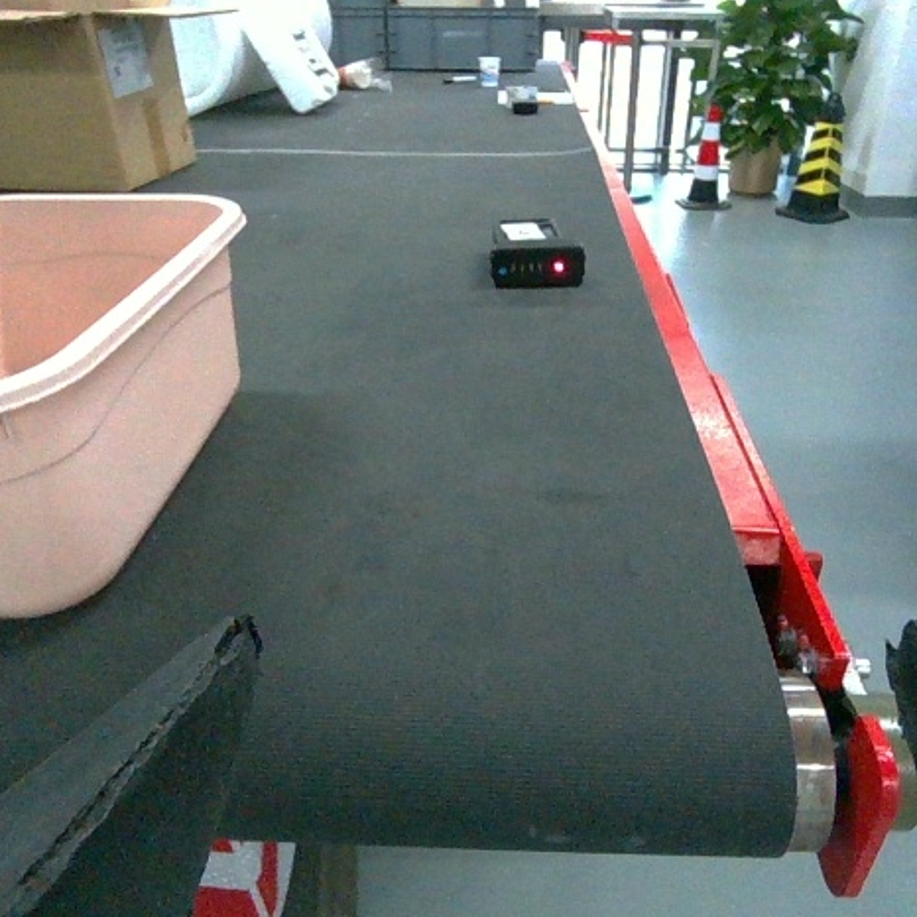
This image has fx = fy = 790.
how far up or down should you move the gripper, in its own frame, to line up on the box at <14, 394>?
0.061 m down.
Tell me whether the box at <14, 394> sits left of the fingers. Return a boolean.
True
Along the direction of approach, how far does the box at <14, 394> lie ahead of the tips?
Approx. 0.202 m.
